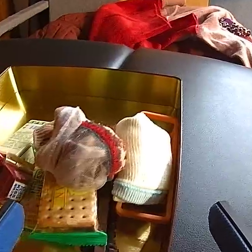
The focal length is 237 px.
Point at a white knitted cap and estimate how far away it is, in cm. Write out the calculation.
Pixel: (143, 165)
Edge pixels: (140, 204), (145, 113)
Apparent size = √((145 - 140)² + (204 - 113)²) = 91 px
True size ≈ 7.9 cm
Depth = focal length × true size / apparent size = 237 × 7.9 / 91 = 20.6 cm
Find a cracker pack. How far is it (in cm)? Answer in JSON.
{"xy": [66, 206], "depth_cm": 17.9}
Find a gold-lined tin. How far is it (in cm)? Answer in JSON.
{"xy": [93, 79], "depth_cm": 34.0}
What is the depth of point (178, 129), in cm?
24.3
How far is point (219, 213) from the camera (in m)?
0.09
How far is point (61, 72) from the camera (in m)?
0.34
